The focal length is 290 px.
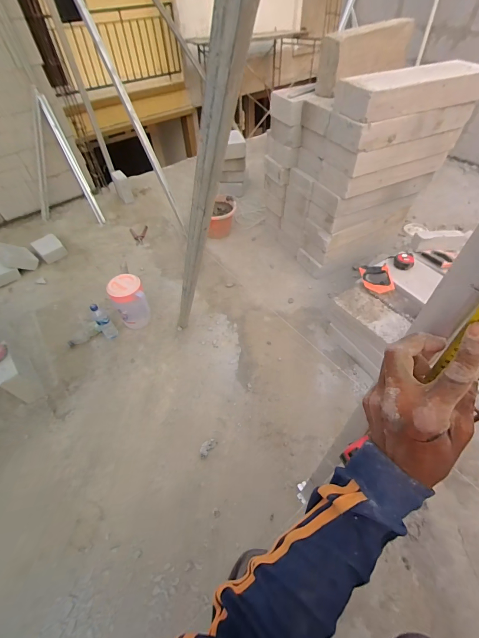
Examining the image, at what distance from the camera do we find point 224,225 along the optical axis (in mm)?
2046

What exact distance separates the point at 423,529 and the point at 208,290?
1.47 m

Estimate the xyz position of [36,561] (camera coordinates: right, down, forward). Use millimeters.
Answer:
(-687, 818, 988)

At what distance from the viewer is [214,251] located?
2.04m

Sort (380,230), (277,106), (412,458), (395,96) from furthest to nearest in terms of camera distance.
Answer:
(380,230) → (277,106) → (395,96) → (412,458)

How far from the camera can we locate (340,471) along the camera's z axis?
298mm

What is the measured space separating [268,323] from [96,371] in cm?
88.9

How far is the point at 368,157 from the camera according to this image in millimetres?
1251

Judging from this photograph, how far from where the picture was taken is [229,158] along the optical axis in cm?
217.4

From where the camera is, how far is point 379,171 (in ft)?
4.45

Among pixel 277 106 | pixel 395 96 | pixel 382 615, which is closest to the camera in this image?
pixel 382 615

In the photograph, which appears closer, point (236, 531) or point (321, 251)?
point (236, 531)

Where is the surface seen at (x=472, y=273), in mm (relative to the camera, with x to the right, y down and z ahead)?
(179, -35, 224)

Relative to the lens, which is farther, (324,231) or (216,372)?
(324,231)

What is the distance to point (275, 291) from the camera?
1.75 meters

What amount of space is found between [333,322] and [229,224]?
107.3cm

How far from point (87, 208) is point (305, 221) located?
5.951 feet

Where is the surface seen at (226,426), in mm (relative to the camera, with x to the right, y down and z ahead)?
(-53, 447, 1214)

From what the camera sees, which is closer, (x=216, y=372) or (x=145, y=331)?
(x=216, y=372)

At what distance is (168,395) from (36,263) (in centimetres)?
146.8

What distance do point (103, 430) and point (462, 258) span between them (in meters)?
1.38

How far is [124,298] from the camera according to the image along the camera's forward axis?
4.692 feet

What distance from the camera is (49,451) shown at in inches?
46.03
